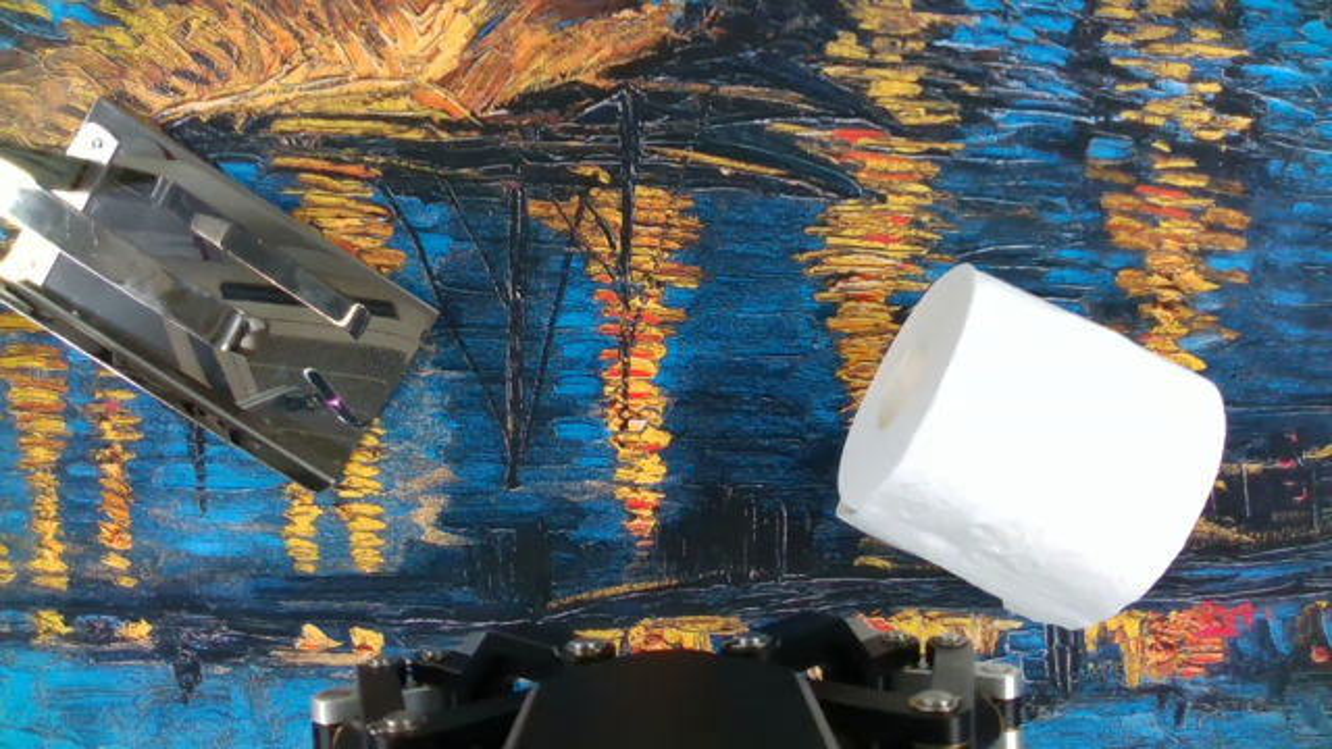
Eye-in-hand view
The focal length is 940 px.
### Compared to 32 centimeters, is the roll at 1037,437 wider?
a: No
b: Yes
a

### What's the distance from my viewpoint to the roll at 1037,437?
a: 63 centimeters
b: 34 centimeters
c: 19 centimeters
b

